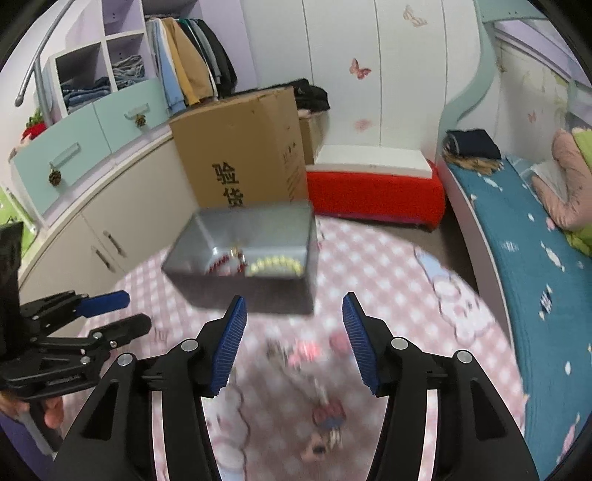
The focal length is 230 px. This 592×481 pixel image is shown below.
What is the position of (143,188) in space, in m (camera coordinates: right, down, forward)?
(-0.572, -0.221, 0.727)

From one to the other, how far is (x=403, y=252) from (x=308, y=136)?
39.37 inches

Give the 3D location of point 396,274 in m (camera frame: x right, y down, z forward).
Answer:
(0.116, 0.031, 0.234)

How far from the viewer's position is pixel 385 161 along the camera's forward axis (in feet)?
3.657

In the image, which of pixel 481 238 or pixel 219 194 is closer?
pixel 481 238

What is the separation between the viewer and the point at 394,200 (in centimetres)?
113.7

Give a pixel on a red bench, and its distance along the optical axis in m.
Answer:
[374,188], 1.125 m

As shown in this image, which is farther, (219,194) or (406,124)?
(406,124)

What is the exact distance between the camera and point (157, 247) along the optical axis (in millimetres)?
840

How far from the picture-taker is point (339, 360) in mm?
180

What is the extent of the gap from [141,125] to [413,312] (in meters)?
1.081

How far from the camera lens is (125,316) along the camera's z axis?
0.243m

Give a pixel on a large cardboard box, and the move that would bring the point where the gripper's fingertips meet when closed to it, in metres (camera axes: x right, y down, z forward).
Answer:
[244,151], offset (-0.175, -0.379, 0.641)

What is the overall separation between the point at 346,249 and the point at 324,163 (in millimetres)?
1010

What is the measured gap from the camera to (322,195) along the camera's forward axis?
1244mm

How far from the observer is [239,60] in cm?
101.6

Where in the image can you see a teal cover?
(536, 266)

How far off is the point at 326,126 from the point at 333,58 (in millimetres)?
460

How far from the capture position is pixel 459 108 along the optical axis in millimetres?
890

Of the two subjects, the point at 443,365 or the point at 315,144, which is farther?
the point at 315,144
